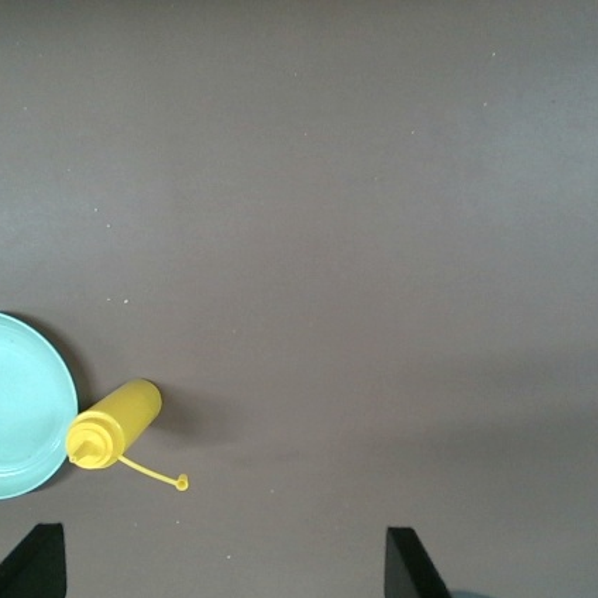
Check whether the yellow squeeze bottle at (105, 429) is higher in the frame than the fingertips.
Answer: Yes.
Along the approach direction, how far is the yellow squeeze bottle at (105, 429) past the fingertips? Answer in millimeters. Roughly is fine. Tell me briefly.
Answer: Around 254 mm to go.
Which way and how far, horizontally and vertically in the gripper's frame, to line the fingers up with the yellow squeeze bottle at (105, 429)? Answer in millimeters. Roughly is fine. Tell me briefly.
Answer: Shift 112 mm to the left and 38 mm down.
